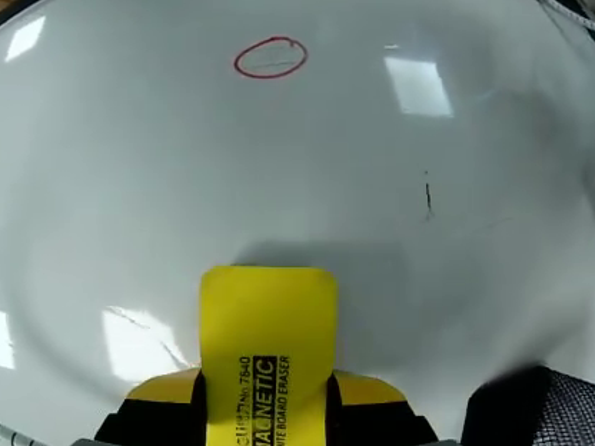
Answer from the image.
How far away from the viewer does the spot at pixel x=306, y=305 sit? (in inches) Answer in JSON.
Answer: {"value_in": 3.8}
Need depth of the spot at pixel x=322, y=205 from the camera. (in inches) Answer in JSON.
Answer: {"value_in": 5.3}
How far back from the lens is the eraser at pixel x=269, y=353? (in inches) Answer in JSON.
Answer: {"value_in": 3.6}
How far away from the viewer does the spot at pixel x=359, y=235 sit? (in inches) Answer in JSON.
Answer: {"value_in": 5.3}
Estimate, in the real 3D scene, the distance from the spot at pixel x=418, y=269 to the eraser at pixel x=269, y=353. (in inches) Answer in JSON.
Answer: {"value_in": 3.2}
From where this photo was taken, how far away is the spot at pixel x=26, y=280? (in inches) Answer in JSON.
Answer: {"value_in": 4.6}
